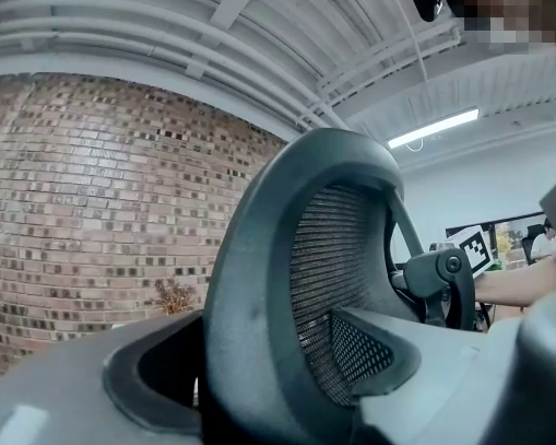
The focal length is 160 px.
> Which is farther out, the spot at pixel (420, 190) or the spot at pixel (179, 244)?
the spot at pixel (420, 190)
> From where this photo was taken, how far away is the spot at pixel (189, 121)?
105.1 cm
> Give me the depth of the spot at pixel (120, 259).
64.8 cm
